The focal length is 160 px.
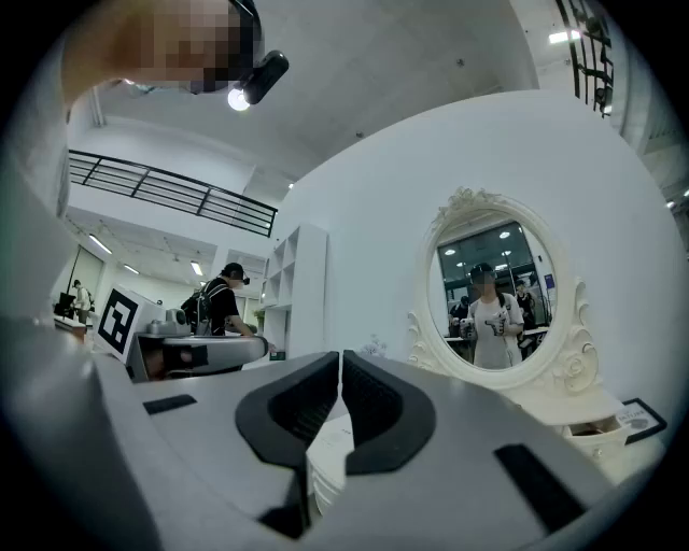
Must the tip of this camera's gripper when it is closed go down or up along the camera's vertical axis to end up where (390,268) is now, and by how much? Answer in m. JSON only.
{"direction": "up", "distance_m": 0.071}

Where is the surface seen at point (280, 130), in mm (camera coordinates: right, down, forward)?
(-1780, -3853, 3417)

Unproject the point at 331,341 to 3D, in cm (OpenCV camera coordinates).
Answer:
(-9.8, 45.8, 101.8)

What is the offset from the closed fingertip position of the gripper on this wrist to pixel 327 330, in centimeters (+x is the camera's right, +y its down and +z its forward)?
(-11.7, 35.0, 96.4)

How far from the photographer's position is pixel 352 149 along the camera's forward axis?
1449 mm

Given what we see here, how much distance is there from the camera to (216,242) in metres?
2.56

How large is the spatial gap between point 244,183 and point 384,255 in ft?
14.99

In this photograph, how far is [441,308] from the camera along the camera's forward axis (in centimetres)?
56.3

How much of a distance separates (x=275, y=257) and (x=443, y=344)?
1615mm

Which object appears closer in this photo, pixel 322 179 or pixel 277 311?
pixel 277 311

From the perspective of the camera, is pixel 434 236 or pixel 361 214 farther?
pixel 361 214

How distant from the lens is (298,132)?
3.59 m

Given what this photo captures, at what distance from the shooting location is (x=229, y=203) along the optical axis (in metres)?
3.02

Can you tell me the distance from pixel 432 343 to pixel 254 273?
388.5 cm

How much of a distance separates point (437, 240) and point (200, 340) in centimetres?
73.3

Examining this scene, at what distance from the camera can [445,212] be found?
56.8 centimetres

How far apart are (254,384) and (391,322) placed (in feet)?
2.43

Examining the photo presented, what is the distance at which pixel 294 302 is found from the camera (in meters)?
1.03

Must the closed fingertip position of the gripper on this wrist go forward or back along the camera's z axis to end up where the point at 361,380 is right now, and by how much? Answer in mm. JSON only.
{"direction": "back", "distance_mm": 26}

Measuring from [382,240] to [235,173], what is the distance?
474.5cm

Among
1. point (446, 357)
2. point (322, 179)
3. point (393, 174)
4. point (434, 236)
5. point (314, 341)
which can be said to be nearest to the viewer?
point (446, 357)

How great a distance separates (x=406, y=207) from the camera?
801 millimetres

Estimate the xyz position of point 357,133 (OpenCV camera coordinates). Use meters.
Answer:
(0.337, -3.872, 3.740)

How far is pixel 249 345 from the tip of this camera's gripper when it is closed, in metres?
0.10

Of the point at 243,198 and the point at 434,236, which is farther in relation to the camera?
the point at 243,198

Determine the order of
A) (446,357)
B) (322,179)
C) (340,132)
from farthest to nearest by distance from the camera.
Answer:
(340,132)
(322,179)
(446,357)

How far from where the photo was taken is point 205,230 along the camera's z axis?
96.42 inches
